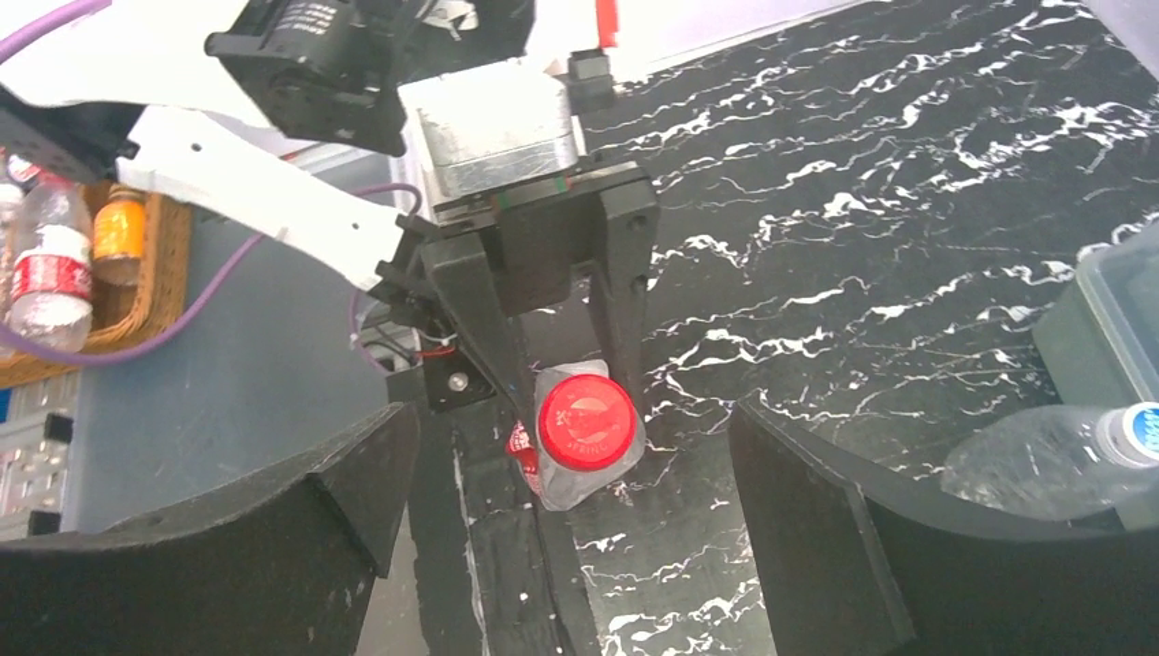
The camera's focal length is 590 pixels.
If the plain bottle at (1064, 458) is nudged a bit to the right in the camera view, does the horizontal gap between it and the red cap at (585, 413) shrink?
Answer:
No.
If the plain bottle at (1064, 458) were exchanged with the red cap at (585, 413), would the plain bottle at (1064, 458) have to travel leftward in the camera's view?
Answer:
Yes.
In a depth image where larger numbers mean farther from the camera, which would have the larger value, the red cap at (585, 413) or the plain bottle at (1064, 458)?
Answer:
The plain bottle.
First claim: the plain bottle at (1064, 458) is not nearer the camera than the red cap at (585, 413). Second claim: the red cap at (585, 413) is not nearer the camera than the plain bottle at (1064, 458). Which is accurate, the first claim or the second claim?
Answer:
The first claim.
